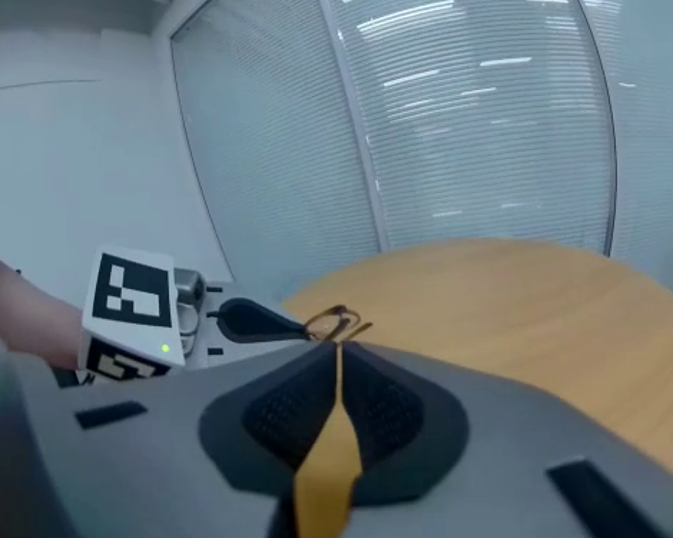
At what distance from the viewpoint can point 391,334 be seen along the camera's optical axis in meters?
0.418

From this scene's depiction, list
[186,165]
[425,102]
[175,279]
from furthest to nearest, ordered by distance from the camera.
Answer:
[186,165] > [425,102] > [175,279]

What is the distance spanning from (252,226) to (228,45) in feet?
3.351

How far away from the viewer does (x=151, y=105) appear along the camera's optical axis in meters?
0.886

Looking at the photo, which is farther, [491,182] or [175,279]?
[491,182]

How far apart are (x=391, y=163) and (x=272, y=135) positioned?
0.574 m

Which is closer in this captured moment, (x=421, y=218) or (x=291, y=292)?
(x=421, y=218)

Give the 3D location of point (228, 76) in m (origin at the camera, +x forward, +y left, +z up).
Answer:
(0.778, 0.569, 0.970)

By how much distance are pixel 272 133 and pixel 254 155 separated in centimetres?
15.6

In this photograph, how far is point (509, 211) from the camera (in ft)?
2.273

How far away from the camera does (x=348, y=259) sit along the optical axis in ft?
3.470

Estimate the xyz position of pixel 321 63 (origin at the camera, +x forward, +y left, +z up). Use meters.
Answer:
(0.651, 0.064, 0.837)

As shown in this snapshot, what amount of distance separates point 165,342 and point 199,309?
0.061 m

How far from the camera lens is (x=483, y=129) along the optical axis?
1.939 ft

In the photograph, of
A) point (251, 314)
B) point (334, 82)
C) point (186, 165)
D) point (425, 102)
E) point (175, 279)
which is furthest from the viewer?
point (186, 165)

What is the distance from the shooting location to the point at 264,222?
3.683ft

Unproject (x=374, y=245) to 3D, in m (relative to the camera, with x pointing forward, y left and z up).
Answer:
(0.977, -0.174, 0.106)

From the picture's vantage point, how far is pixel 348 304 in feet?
1.798

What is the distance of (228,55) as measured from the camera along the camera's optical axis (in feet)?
2.355

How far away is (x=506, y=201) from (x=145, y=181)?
74.14 inches

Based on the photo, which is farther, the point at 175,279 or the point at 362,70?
the point at 362,70

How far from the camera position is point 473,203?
2.416 ft

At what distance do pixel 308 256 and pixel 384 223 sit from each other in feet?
1.436
